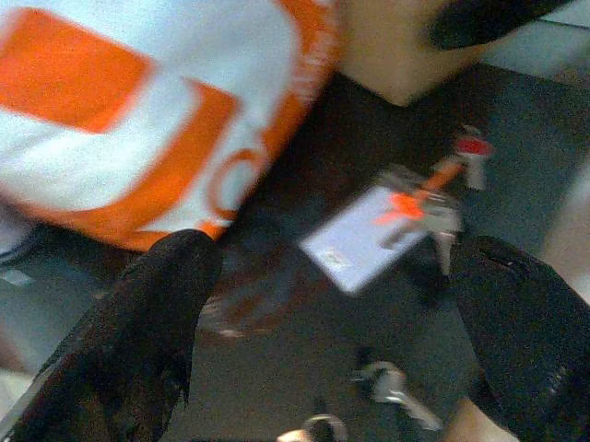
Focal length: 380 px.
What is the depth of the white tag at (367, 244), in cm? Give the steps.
True size ≈ 4.8 cm
Endpoints: (340, 212), (386, 266)
Apparent size = sqrt((386 - 340)^2 + (266 - 212)^2) = 71 px
Distance from the camera = focal length * true size / apparent size = 380 * 4.8 / 71 = 25.7 cm
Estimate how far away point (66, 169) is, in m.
0.183
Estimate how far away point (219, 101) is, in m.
0.212
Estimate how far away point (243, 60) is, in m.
0.213
